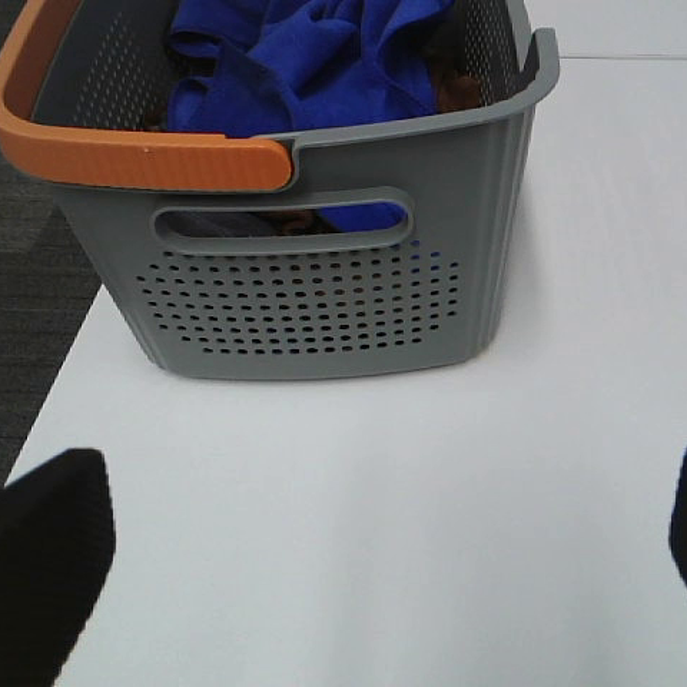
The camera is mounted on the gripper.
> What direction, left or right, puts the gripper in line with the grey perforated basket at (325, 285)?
left
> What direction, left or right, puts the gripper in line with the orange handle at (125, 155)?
left
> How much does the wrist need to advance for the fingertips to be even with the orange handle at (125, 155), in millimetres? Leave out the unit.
201
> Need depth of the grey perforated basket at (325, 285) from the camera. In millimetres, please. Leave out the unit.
370
